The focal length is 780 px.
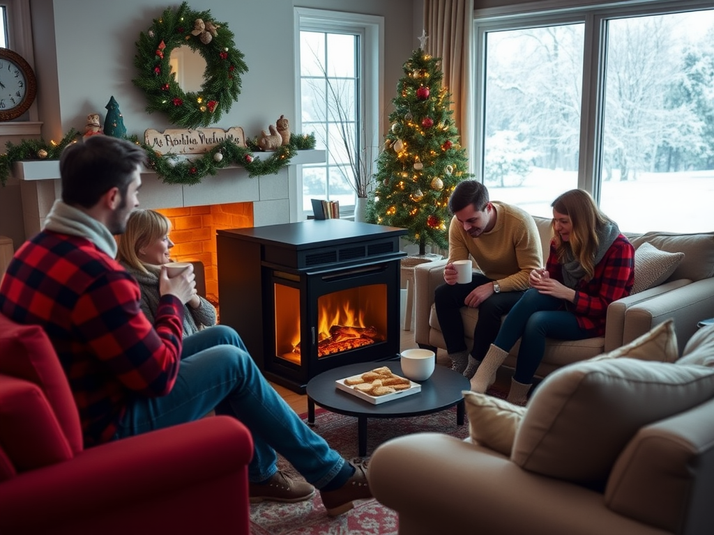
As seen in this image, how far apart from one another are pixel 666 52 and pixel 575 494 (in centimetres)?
387

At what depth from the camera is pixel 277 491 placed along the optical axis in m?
2.69

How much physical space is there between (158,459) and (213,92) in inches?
126

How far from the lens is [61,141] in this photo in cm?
404

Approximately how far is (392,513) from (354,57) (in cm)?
398

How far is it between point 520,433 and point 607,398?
22cm

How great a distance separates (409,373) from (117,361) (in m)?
1.49

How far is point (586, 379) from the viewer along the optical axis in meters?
1.44

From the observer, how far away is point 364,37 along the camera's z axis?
5.79 meters

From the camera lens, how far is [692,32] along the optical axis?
4.53m

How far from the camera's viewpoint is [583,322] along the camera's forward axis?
3451mm

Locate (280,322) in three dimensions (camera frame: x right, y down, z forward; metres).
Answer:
(-0.38, 0.27, 3.90)

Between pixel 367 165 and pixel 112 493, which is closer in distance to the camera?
pixel 112 493

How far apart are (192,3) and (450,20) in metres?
1.94

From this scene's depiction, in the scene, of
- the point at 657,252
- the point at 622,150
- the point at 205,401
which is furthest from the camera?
the point at 622,150

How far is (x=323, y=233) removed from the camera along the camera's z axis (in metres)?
3.94

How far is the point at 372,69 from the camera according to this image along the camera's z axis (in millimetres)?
5844

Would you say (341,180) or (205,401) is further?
(341,180)

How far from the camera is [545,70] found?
5.28 metres

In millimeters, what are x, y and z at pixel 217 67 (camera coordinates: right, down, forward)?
(-820, -1175, 4566)

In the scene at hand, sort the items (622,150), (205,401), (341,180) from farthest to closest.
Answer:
(341,180) > (622,150) > (205,401)

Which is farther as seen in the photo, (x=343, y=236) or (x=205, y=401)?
(x=343, y=236)

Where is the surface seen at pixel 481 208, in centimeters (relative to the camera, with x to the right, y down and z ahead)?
(59, -28, 371)
